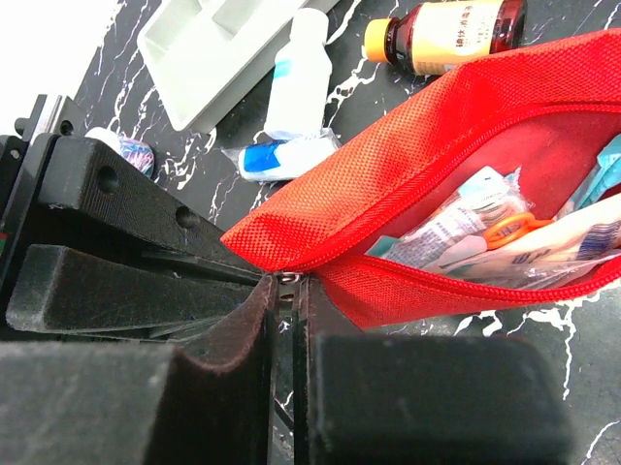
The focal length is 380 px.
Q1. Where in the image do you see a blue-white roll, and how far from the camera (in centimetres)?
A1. x=281, y=157, 30 cm

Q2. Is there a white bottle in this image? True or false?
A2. true

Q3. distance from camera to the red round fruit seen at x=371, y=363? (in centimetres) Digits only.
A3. no red round fruit in view

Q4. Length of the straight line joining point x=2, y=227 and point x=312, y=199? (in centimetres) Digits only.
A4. 8

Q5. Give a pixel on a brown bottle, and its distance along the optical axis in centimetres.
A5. x=446, y=27, 23 cm

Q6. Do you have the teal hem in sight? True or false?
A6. false

